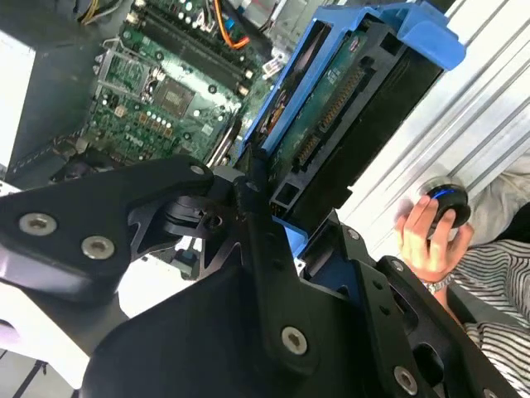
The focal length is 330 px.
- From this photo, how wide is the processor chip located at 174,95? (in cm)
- The processor chip located at 174,95 has a width of 4.3 cm.
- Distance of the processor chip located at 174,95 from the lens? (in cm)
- Judging by eye, the processor chip located at 174,95 is 42.6 cm from the camera.
